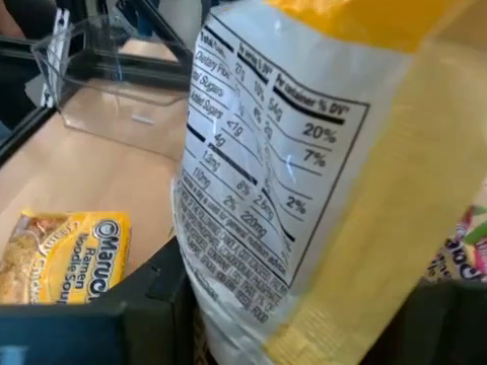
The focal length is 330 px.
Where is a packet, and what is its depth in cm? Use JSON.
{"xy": [61, 268], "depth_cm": 26.1}
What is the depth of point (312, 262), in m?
0.057
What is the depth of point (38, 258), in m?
0.266
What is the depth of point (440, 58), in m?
0.046
